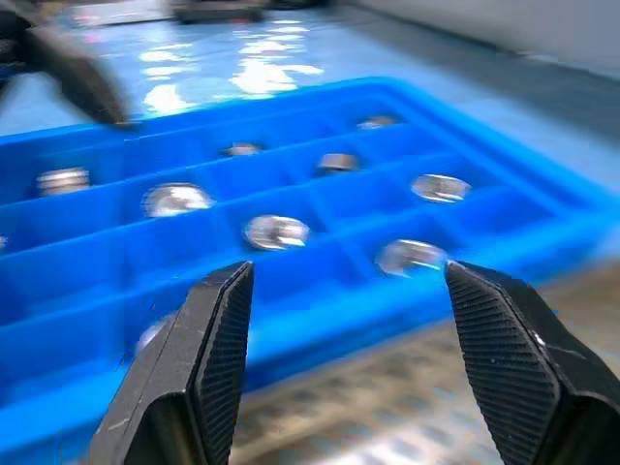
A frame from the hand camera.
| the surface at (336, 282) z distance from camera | 19.4 centimeters |
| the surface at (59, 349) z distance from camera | 15.7 centimeters |
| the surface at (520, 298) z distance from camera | 7.6 centimeters |
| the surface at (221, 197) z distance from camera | 25.1 centimeters |
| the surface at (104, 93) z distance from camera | 15.1 centimeters |
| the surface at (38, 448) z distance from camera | 10.4 centimeters |
